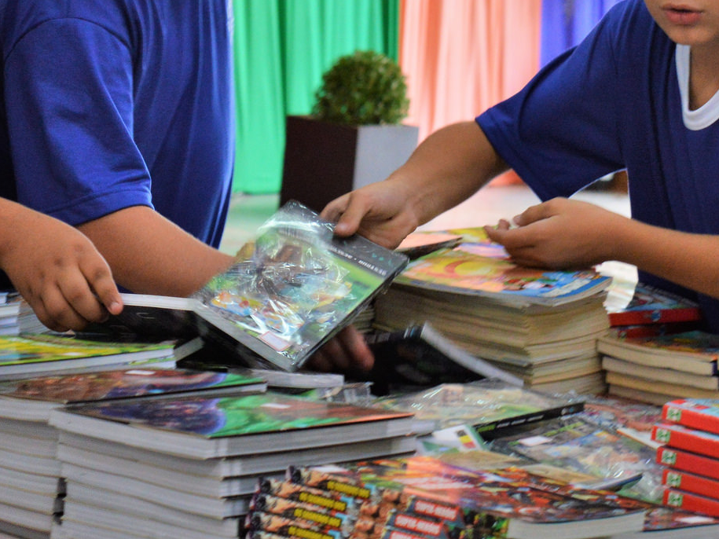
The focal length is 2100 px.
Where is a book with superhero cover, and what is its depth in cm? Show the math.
Pixel: (229, 425)
Endpoints: (49, 422), (410, 425)
Span in pixels = sqrt((410 - 49)**2 + (425 - 422)**2) = 361 px
Physical span ~ 23.0 cm
Depth = focal length * physical span / span in pixels = 2100 * 23.0 / 361 = 133.8 cm
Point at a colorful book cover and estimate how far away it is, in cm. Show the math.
Pixel: (231, 416)
Endpoints: (67, 409), (398, 416)
Span in pixels = sqrt((398 - 67)**2 + (416 - 409)**2) = 331 px
Physical span ~ 21.4 cm
Depth = focal length * physical span / span in pixels = 2100 * 21.4 / 331 = 135.8 cm
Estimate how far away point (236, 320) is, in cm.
158.9
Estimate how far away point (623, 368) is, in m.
1.789
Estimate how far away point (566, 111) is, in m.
2.145
